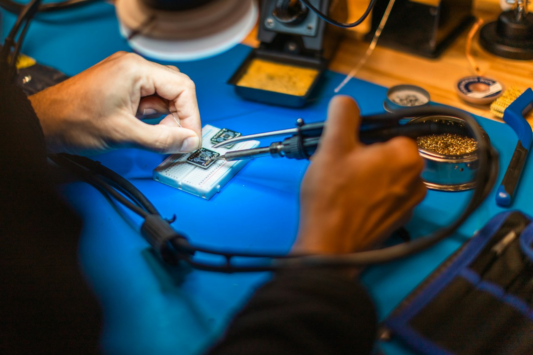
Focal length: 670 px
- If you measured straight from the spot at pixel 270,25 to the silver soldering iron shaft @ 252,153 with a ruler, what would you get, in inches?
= 7.3
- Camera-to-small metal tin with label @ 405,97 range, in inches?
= 26.3
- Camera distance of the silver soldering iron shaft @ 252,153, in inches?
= 23.3
